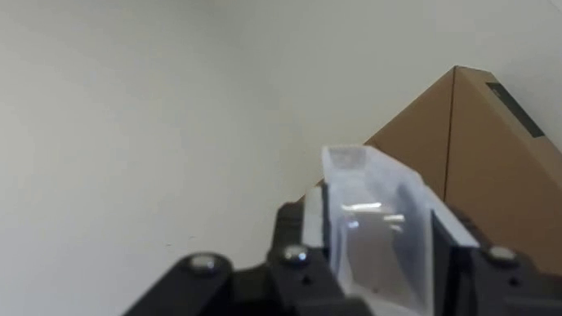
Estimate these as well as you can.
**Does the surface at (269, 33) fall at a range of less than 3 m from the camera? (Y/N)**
Y

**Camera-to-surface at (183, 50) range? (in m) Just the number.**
1.23

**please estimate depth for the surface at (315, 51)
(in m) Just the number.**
1.31

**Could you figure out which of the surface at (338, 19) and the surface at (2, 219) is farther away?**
surface at (338, 19)

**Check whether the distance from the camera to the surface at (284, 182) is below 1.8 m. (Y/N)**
Y

